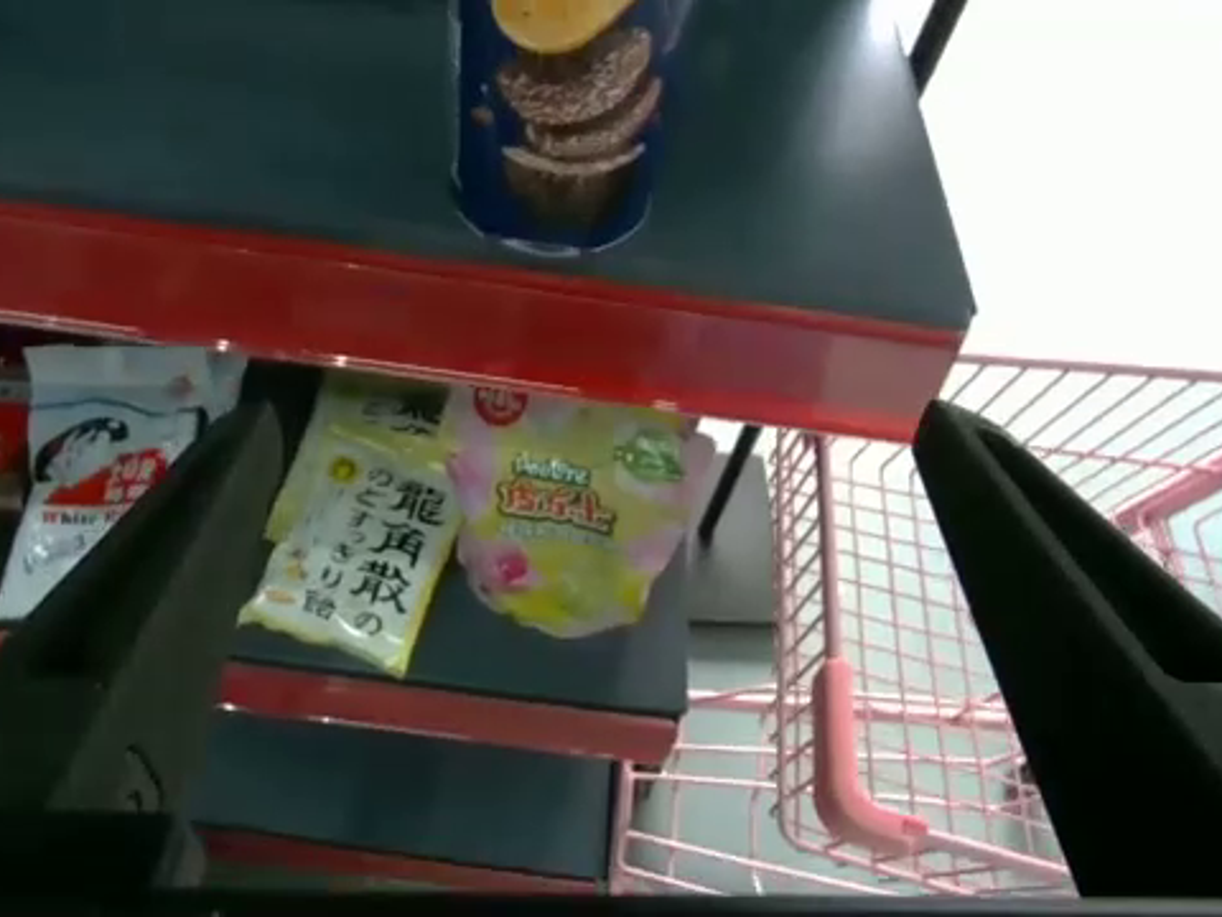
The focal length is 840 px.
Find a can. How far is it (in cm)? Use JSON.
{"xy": [558, 59], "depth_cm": 19.8}
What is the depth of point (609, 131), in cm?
21.5
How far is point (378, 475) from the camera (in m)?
0.662
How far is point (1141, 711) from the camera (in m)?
0.075
